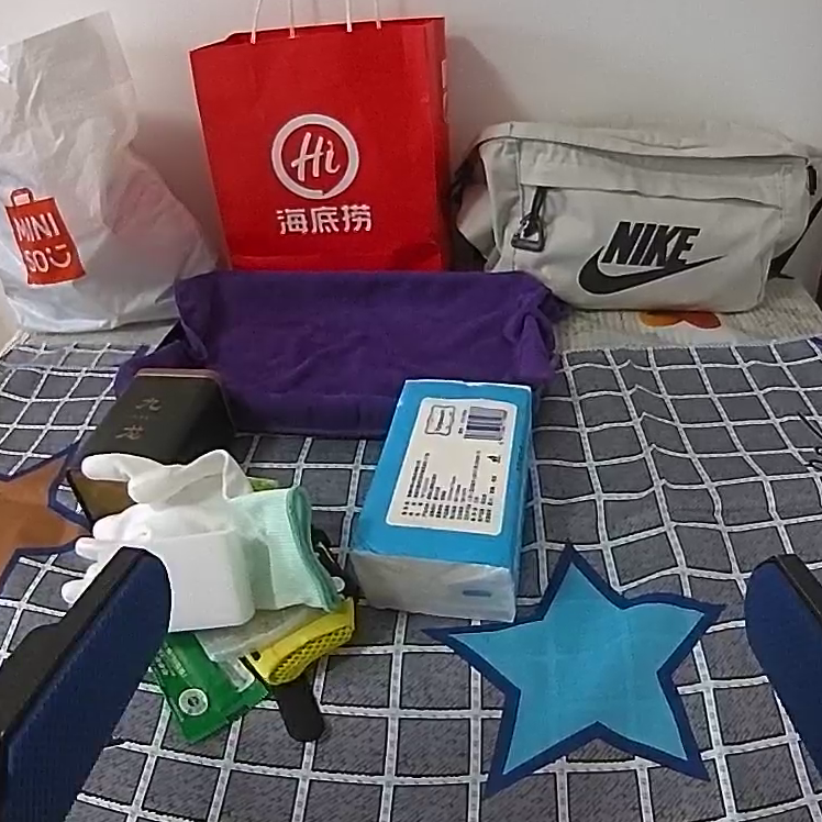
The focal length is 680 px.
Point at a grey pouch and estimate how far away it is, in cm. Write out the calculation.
Pixel: (650, 219)
Edge pixels: (642, 311), (646, 127)
Apparent span = √((646 − 642)² + (311 − 127)²) = 184 px
True span ≈ 18.3 cm
Distance from the camera = focal length × true span ÷ apparent span = 680 × 18.3 ÷ 184 = 67.6 cm
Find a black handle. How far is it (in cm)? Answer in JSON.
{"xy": [300, 713], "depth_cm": 32.1}
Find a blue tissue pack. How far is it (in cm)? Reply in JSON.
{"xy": [452, 493], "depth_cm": 38.6}
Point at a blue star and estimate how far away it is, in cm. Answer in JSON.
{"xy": [584, 675], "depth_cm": 33.9}
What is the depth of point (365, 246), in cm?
66.7
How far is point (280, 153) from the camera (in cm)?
61.6
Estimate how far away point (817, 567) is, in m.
0.386
